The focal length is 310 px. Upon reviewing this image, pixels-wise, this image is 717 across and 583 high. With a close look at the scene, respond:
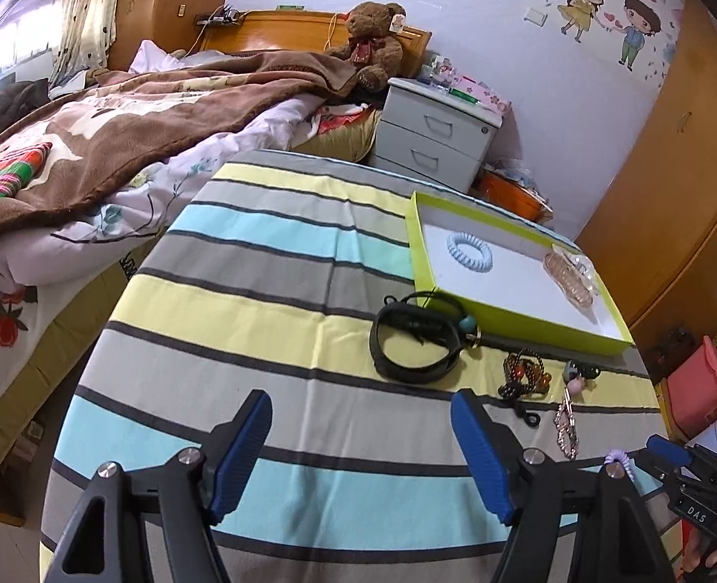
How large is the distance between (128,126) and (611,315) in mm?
901

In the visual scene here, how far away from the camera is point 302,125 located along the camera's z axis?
76.1 cm

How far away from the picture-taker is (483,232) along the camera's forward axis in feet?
1.096

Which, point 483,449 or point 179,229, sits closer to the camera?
point 483,449

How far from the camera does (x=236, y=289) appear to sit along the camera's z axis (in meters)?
0.205

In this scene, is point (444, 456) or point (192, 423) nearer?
point (192, 423)

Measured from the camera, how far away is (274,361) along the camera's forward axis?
176 mm

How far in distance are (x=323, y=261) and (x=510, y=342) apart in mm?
171

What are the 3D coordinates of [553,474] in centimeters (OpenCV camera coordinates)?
(5.3, 4.8, 5.9)

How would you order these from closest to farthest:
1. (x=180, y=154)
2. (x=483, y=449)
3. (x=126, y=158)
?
(x=483, y=449)
(x=126, y=158)
(x=180, y=154)

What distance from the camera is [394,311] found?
8.12 inches

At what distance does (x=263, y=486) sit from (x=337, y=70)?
124.2 centimetres

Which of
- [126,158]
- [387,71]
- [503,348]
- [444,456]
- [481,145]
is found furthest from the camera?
[387,71]

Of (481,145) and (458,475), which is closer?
(458,475)

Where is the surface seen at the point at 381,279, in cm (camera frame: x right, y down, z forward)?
(1.9, -1.0, 24.9)

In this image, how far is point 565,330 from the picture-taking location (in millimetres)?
225

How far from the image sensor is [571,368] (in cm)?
21.9

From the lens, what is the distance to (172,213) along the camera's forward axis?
0.409m

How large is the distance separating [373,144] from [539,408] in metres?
1.050

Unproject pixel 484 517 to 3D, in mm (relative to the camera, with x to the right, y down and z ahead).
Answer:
(75, 131, 133)

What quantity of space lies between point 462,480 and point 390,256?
193 mm

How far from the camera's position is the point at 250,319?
0.192 metres

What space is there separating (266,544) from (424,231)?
30.1 cm
